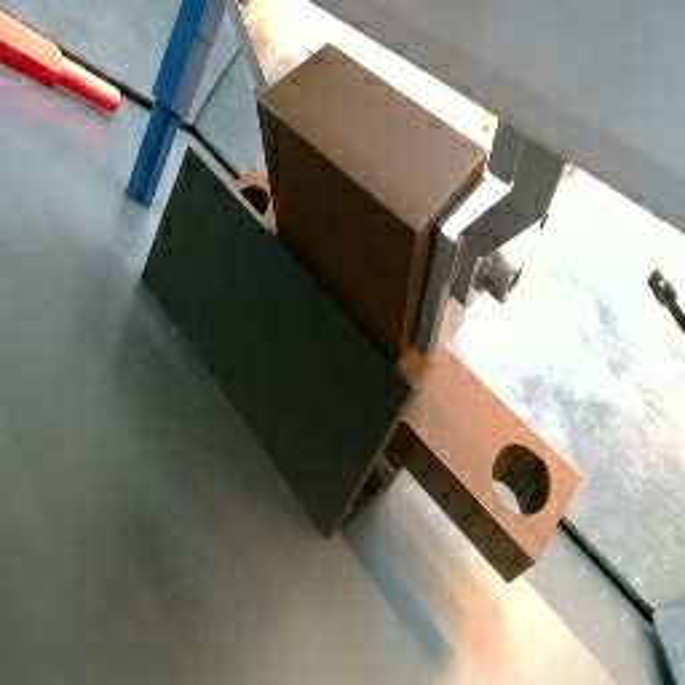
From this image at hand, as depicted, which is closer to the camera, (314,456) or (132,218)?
(314,456)

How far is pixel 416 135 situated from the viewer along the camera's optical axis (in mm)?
115

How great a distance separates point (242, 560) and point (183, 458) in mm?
29

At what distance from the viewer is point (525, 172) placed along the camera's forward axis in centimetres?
9.0

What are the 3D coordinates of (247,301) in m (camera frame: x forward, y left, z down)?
(0.155, 0.032, -0.012)

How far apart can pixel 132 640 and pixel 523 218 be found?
106 millimetres

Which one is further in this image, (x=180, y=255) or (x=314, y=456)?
(x=180, y=255)

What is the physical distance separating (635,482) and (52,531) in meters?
0.38

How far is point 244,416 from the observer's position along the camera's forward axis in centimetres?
15.5

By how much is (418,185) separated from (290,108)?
0.139ft

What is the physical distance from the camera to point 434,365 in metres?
0.17

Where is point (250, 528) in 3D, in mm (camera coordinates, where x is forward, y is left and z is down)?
(120, 24, 39)

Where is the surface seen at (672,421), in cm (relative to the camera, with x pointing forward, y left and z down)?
(34.8, -28.4, 4.8)

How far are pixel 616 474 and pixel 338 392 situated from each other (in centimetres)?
29.6

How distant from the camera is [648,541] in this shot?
0.30 meters

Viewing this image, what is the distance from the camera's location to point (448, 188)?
0.11 meters

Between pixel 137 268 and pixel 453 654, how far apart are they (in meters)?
0.17

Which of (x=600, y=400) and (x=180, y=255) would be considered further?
(x=600, y=400)

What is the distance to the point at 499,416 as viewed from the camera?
15.9 centimetres

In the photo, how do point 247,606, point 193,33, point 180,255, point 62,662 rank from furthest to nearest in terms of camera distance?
point 193,33, point 180,255, point 247,606, point 62,662

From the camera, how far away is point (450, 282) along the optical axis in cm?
11.3

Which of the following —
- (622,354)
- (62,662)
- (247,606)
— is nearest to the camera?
(62,662)

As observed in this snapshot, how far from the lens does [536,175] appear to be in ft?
0.29
